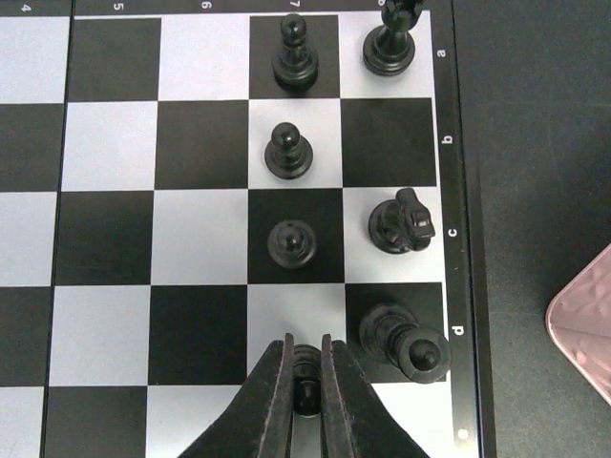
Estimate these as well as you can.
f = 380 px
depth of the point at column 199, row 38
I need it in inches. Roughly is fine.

Roughly 5 inches

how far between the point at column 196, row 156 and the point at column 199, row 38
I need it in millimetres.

Roughly 43 millimetres

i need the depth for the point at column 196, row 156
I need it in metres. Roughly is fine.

Roughly 0.13 metres

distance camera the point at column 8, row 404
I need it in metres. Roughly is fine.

Roughly 0.12 metres

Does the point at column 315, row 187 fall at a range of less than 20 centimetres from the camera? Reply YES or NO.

YES

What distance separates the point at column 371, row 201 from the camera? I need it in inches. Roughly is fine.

Roughly 5 inches

